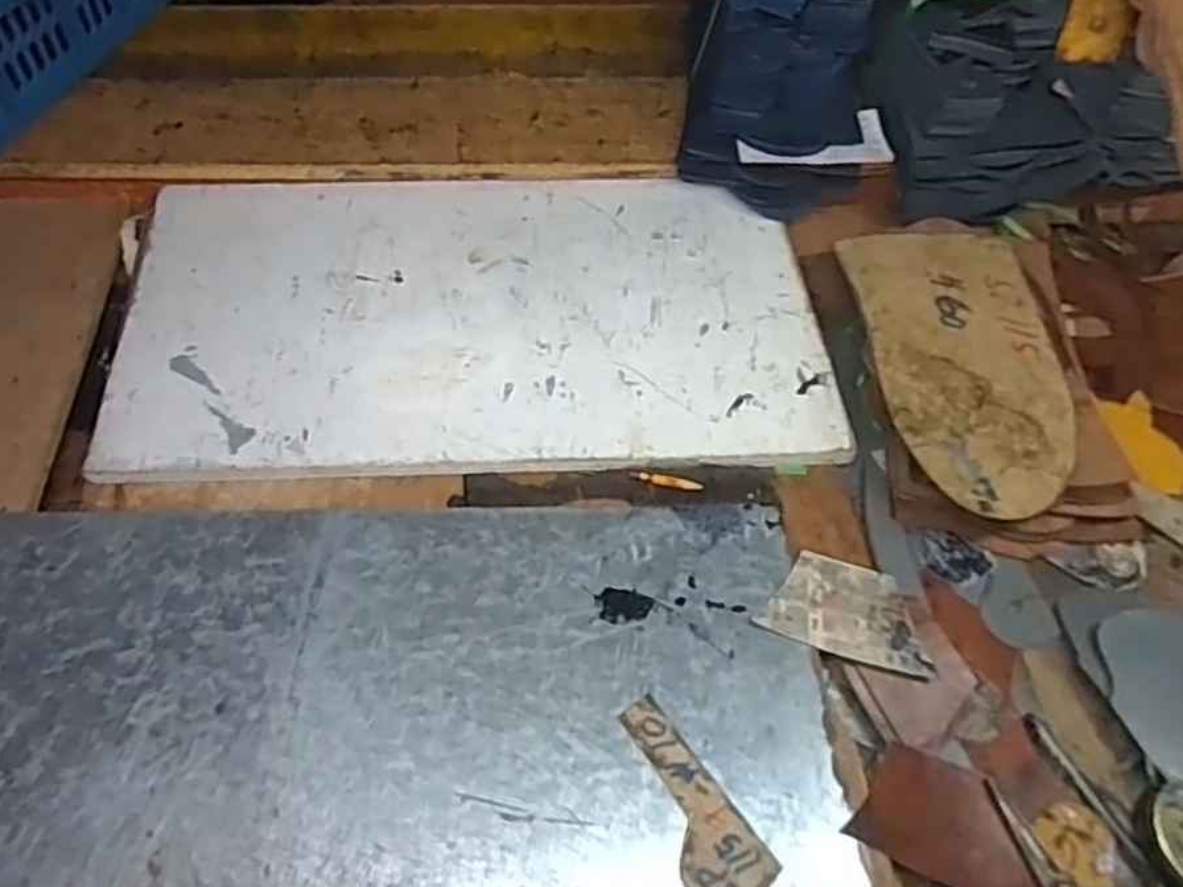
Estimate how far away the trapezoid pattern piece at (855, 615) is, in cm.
60.3
